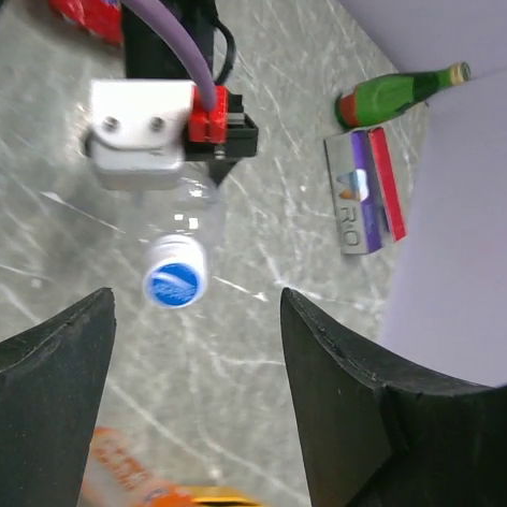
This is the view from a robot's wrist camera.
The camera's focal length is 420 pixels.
Operator: Applying a synthetic depth-of-field filter focused right near the lens, which would lose more detail, the orange bottle at (116, 474) or the cap at (173, 283)?
Robot: the orange bottle
Operator: If the left half of the photo were blacked out, could you still see the orange bottle at (116, 474)?
Robot: no
Operator: If the camera turned away from the orange bottle at (116, 474) by mistake, from which edge of the view would the orange bottle at (116, 474) leave, left or right?
Robot: left
Operator: A robot must reject the incorrect claim about distance to the camera. Which does it reject: the orange bottle at (116, 474) is nearer or the cap at (173, 283) is nearer?
Robot: the orange bottle is nearer
